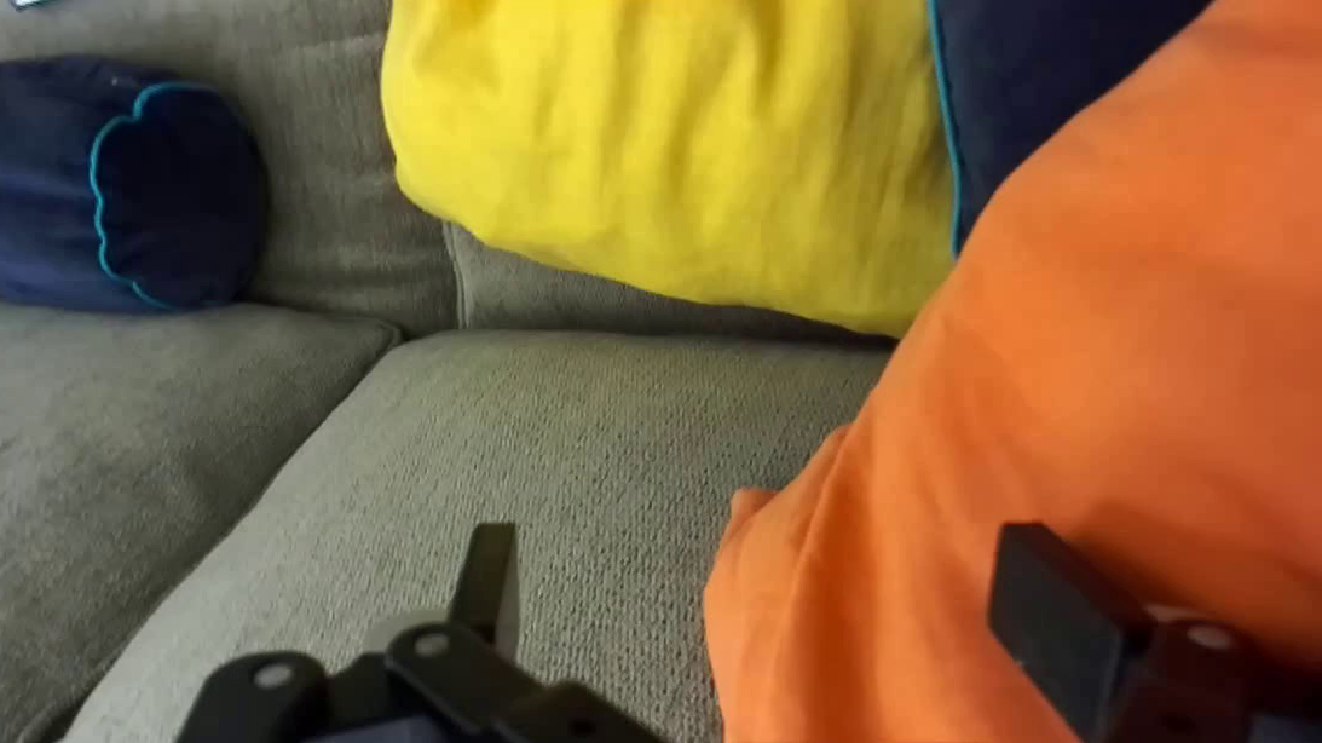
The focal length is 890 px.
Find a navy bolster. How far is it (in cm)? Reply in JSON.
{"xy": [32, 182], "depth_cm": 58.5}
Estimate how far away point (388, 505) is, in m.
0.432
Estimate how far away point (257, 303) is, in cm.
67.8
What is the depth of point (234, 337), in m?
0.618
